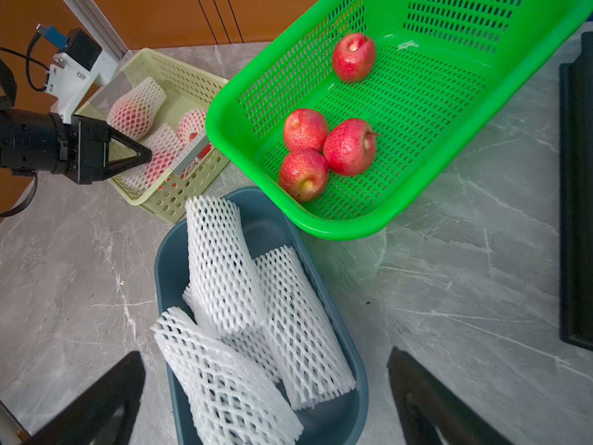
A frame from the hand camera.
Q: How long is a straight line from the fingertips to the green basket near (x=434, y=90) in millimeters? Roughly is fine.
A: 407 mm
Q: With 40 mm more along my pointing direction, would I still be short of the blue tray near (x=333, y=422)? (Y/N)
A: Y
Q: distance from fingertips to the red apple near (x=354, y=55) in millimeters? Roughly is fine.
A: 393 mm
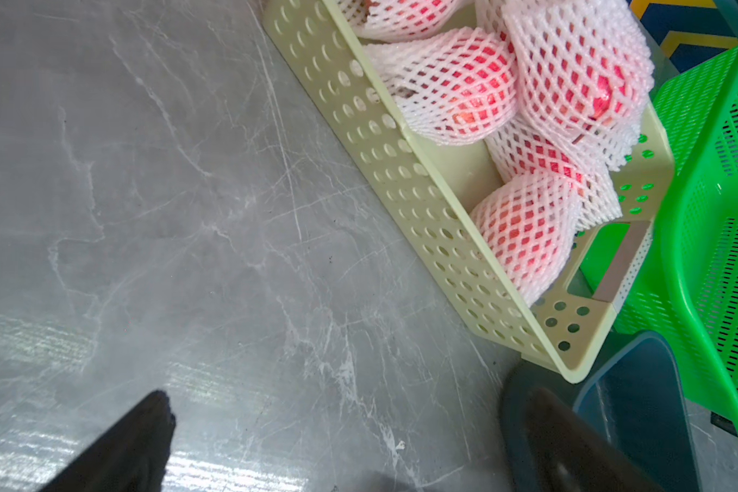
Q: How long is a straight line from the fingertips to the pale yellow basket near (x=429, y=180) in millimeters? Roughly is fine.
A: 126 mm
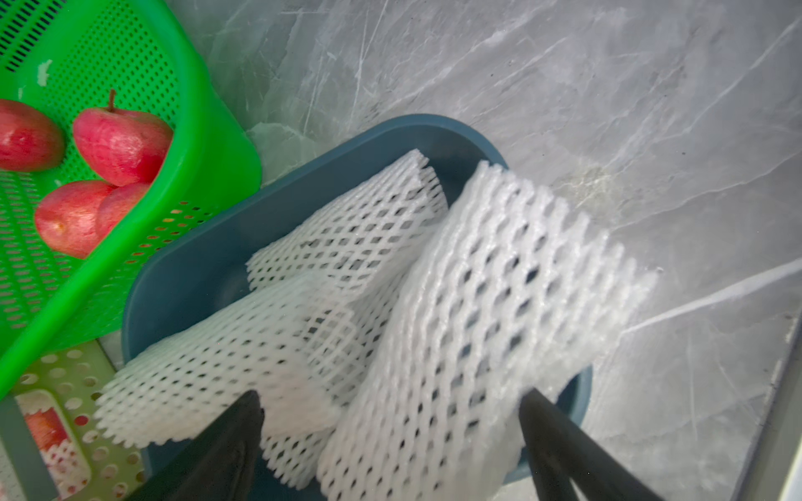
Q: How long is a straight line from the fingertips to the blue tray near (x=193, y=279) in millimeters? Roughly is fine.
A: 175 mm
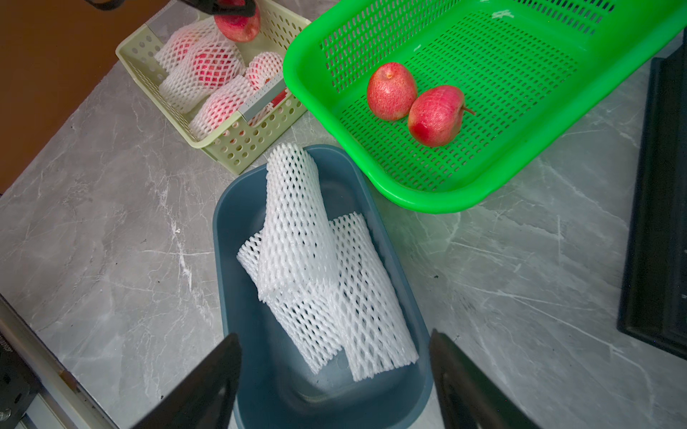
Q: How long is a straight line from the fingertips to the green basket near (x=535, y=58) in millimeters? Roughly is fine.
A: 423 mm
